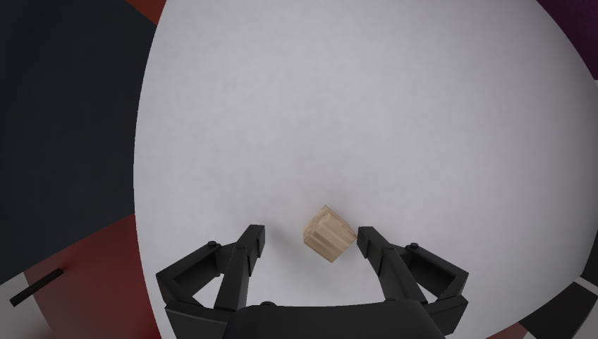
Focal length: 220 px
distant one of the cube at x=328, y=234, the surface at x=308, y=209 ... the surface at x=308, y=209
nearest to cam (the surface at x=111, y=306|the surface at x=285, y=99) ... the surface at x=285, y=99
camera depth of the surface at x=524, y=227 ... 16.4 cm
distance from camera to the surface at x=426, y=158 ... 15.0 cm
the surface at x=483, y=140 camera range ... 14.9 cm
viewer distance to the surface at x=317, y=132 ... 14.6 cm
